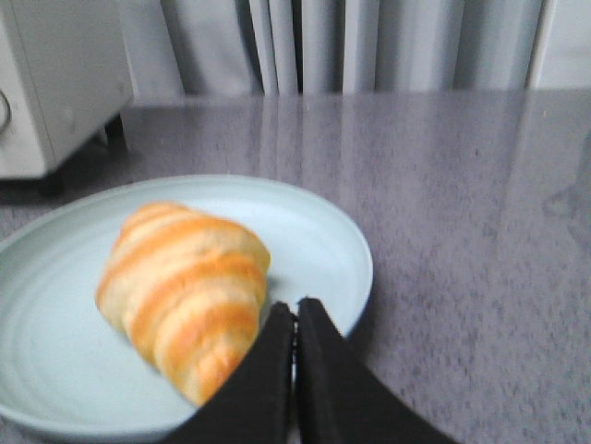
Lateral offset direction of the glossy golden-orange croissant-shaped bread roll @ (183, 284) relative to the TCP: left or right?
left
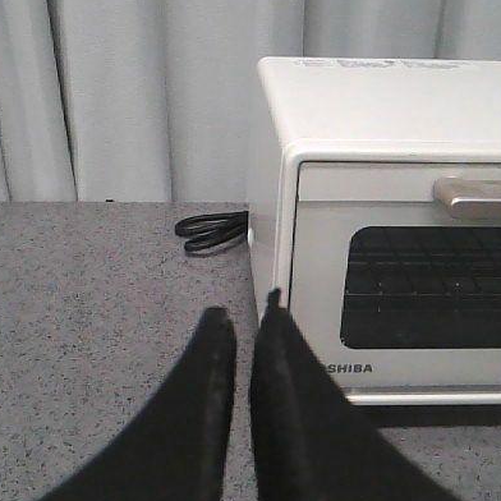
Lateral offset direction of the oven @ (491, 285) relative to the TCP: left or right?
right
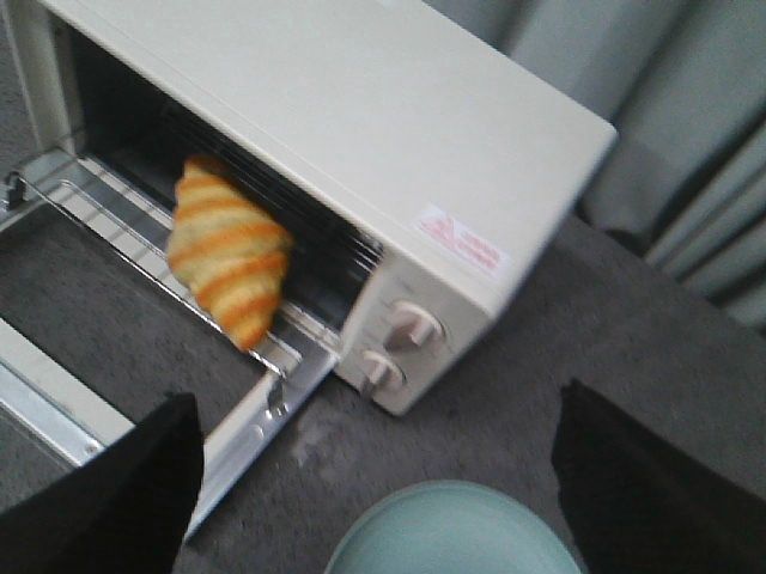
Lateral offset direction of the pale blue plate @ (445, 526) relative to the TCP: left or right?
right
